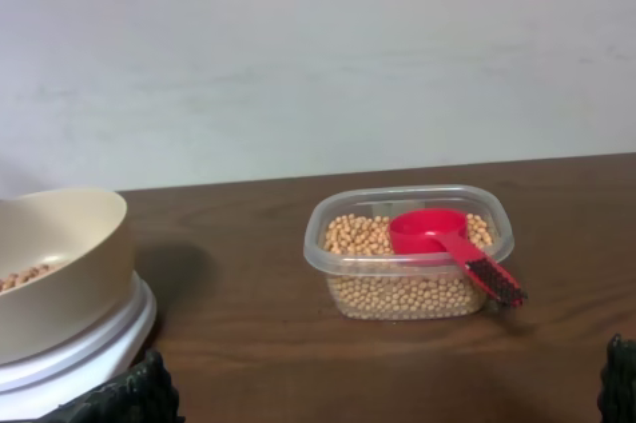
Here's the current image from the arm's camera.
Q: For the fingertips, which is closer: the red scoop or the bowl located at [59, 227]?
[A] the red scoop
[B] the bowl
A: A
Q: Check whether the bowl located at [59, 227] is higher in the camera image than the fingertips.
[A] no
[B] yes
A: B
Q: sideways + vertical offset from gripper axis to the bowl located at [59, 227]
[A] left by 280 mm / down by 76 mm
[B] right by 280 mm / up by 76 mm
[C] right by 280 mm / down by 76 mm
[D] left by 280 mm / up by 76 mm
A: A
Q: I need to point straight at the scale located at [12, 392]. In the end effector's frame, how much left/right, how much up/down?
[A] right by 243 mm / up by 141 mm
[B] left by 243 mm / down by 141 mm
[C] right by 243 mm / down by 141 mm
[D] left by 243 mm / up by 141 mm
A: B
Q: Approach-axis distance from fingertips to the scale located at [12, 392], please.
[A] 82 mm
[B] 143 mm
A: B
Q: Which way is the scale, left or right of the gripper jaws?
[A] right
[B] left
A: B
